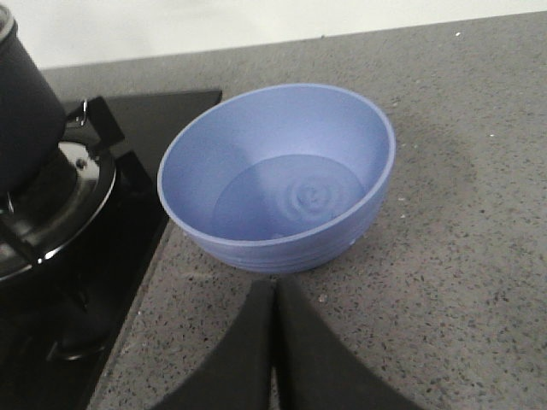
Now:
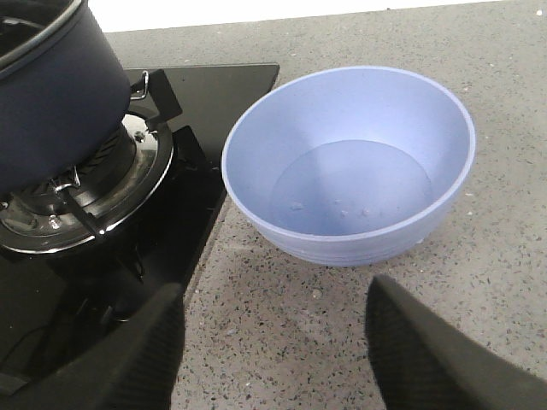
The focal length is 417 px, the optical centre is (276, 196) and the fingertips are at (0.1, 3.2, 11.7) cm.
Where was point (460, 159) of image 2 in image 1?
[383, 162]
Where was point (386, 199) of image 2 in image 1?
[322, 206]
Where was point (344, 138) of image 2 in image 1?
[283, 154]
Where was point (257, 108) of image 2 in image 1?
[193, 127]
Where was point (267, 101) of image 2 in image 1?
[204, 120]
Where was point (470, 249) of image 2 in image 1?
[404, 250]
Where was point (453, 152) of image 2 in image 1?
[379, 157]
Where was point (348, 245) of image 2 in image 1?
[281, 248]
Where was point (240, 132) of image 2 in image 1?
[177, 151]
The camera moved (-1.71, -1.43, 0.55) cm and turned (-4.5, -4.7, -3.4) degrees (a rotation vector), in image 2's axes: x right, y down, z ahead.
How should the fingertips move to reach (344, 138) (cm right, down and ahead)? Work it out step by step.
Match in image 1: (283, 154)
Lens distortion: small
Corrected for the turn = (283, 154) rotated by (4.5, 4.7, 3.4) degrees = (321, 122)
Disparity in x = 321 - 344 = -23 px
Pixels from centre = 321 - 276 = 45 px
Depth = (focal length × move right - pixels from centre × move ahead) / disparity = (417 × (-1.71) - 45 × 0.55) / (-23) = (-713.07 - 24.75) / (-23) = -737.82 / (-23) = 32.1 cm
Right of the camera = (x - centre x) × depth / focal length = (344 - 276) × 32.1 / 417 = 5.2 cm
Down from the camera = (y - centre y) × depth / focal length = (138 - 196) × 32.1 / 417 = -4.5 cm
From the fingertips = (right, down, depth) - fingertips = (5.2, -4.5, 32.1) - (0.1, 3.2, 11.7) = (5.1, -7.7, 20.4) cm
If I closed now, would that point be between the fingertips? no
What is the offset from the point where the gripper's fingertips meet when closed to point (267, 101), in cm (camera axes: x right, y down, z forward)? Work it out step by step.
Match in image 1: (204, 120)
Lens distortion: small
Corrected for the turn = (204, 120) rotated by (4.5, 4.7, 3.4) degrees = (243, 83)
Disparity in x = 243 - 267 = -24 px
Pixels from centre = 243 - 276 = -33 px
Depth = (focal length × move right - pixels from centre × move ahead) / disparity = (417 × (-1.71) - (-33) × 0.55) / (-24) = (-713.07 - (-18.15)) / (-24) = -694.92 / (-24) = 29.0 cm
Right of the camera = (x - centre x) × depth / focal length = (267 - 276) × 29.0 / 417 = -0.6 cm
Down from the camera = (y - centre y) × depth / focal length = (101 - 196) × 29.0 / 417 = -6.6 cm
From the fingertips = (right, down, depth) - fingertips = (-0.6, -6.6, 29.0) - (0.1, 3.2, 11.7) = (-0.7, -9.8, 17.3) cm
If I closed now, would that point be between the fingertips? no
